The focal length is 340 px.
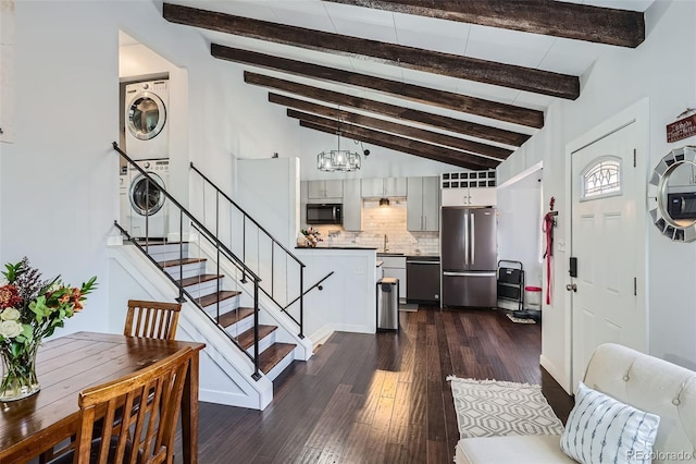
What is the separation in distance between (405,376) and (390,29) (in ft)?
10.2

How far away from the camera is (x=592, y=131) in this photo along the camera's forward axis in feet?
8.60

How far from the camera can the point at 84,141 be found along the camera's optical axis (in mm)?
2822

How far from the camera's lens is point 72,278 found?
8.91 ft

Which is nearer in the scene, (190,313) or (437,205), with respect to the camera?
(190,313)

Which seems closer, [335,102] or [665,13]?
[665,13]

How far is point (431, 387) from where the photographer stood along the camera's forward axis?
3.13 metres

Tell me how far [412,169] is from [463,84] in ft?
12.2

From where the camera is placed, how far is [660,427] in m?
1.31

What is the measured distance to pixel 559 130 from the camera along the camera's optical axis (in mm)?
3238

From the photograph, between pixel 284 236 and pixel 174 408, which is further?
pixel 284 236

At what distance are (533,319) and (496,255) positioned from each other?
4.00 feet

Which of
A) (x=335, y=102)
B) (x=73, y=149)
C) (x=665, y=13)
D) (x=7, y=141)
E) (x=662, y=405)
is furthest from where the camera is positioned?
(x=335, y=102)

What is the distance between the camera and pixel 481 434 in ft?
7.85

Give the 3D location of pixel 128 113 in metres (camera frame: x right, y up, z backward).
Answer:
(-2.82, 1.52, -4.42)

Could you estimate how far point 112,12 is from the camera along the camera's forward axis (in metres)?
3.03

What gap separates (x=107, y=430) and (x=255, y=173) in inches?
168

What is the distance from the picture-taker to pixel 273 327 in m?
3.77

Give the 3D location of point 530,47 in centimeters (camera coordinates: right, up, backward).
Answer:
(132, 133, -248)

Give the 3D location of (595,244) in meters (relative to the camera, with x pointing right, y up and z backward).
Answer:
(1.90, -0.10, -2.63)

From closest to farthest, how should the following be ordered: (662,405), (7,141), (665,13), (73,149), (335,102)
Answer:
1. (662,405)
2. (665,13)
3. (7,141)
4. (73,149)
5. (335,102)

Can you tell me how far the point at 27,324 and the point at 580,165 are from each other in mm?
3663

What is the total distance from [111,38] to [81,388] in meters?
3.01
